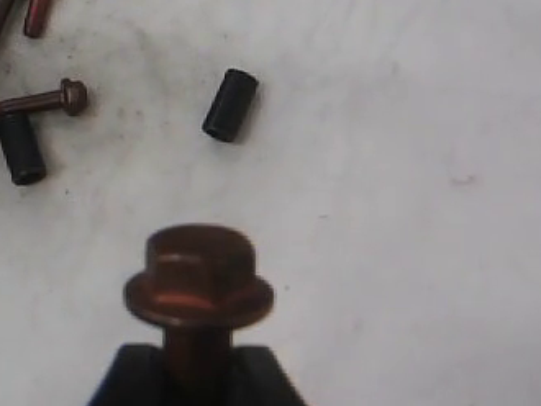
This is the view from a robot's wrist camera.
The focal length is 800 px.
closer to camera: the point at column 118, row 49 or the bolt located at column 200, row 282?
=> the bolt located at column 200, row 282
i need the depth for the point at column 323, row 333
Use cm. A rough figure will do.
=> roughly 38 centimeters
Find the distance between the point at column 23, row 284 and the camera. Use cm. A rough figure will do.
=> roughly 40 centimeters
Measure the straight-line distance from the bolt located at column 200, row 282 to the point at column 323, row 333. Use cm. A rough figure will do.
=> roughly 28 centimeters
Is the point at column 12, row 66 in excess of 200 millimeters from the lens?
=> yes
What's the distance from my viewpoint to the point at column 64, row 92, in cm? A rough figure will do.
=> roughly 40 centimeters
